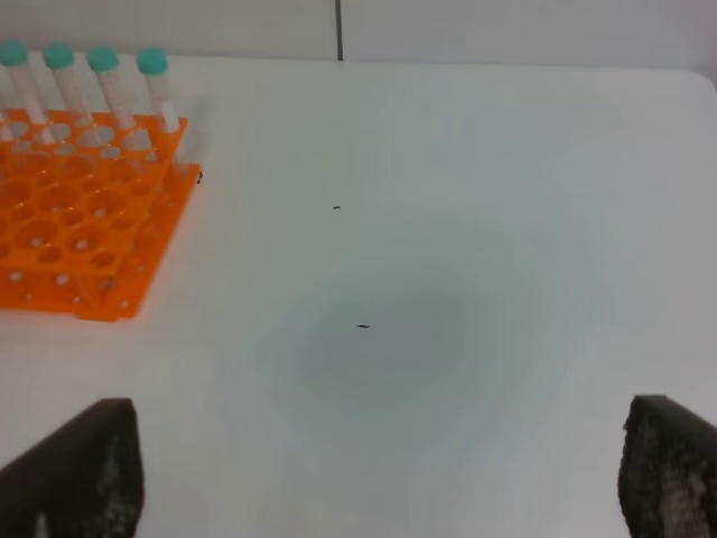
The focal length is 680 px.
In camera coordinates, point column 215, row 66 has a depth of 0.677m.
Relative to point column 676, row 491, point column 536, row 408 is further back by 0.324m.
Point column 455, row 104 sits 0.634m from the camera.
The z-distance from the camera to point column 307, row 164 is 0.581m.
